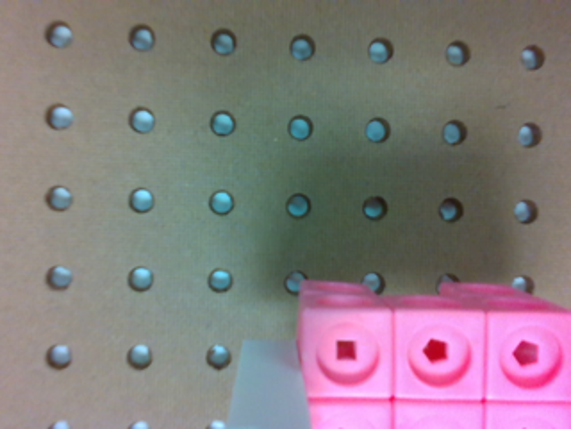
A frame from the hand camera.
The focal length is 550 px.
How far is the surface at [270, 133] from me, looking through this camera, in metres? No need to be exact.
0.18m

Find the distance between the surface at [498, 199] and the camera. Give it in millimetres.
184mm

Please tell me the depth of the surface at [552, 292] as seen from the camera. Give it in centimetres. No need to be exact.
19cm

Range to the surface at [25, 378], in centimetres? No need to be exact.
18cm

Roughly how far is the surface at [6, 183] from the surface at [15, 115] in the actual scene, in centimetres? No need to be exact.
2cm

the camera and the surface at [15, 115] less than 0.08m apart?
No

